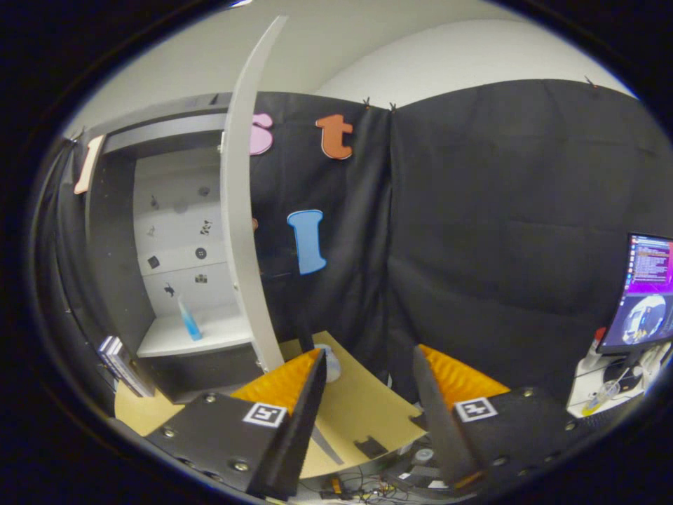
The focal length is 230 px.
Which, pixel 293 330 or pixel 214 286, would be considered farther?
pixel 293 330

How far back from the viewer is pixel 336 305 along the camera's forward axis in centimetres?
121.3

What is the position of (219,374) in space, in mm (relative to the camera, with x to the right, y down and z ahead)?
(-392, 427, 561)

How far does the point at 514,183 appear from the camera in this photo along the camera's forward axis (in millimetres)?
575

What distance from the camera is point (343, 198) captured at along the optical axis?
1143mm

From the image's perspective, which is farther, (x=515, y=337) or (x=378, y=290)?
(x=378, y=290)

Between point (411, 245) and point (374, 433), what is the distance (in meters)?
0.914

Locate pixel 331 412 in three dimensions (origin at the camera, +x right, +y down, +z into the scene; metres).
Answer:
(-0.038, 0.539, 0.527)

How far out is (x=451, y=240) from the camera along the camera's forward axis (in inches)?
33.84

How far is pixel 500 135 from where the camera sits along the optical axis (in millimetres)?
565

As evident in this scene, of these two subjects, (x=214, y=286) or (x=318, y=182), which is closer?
(x=214, y=286)

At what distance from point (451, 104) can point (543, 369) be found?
4.334 feet

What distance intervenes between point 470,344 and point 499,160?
34.59 inches

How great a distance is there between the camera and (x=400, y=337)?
1.229 meters

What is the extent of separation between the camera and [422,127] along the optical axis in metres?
0.881

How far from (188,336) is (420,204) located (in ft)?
3.439

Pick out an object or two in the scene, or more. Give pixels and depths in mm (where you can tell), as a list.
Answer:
- table [350, 414]: 510 mm
- cabinet door [240, 210]
- slim blue tube [189, 322]: 458 mm

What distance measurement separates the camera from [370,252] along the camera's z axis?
1.226 meters
